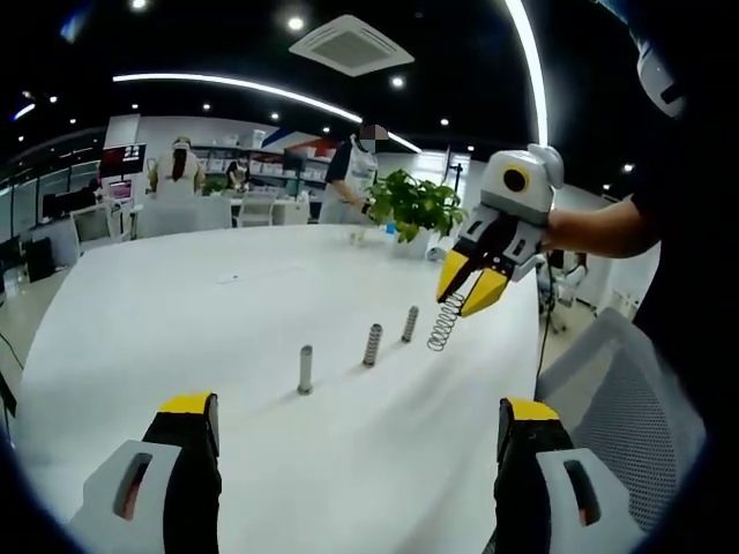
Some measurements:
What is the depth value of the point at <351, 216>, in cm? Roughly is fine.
~162 cm

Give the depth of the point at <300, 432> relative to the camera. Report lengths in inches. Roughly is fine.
~7 in

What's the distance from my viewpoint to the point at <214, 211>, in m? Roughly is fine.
~0.99 m

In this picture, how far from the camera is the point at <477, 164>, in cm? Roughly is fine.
~455 cm

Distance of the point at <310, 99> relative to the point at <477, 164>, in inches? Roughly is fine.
~148 in

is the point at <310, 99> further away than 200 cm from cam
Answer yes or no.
Yes

